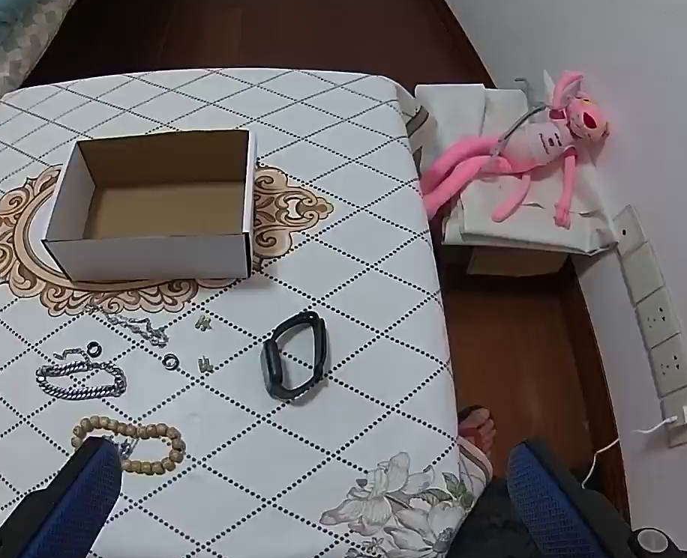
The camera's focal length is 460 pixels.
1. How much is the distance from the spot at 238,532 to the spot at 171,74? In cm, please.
54 centimeters.
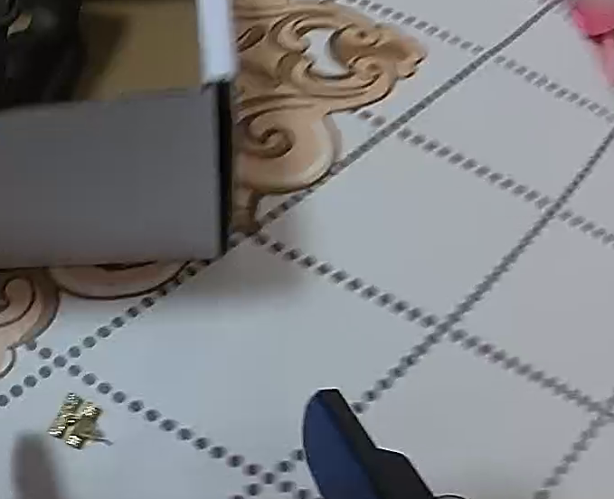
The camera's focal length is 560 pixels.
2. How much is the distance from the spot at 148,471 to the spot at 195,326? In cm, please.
4 centimeters.
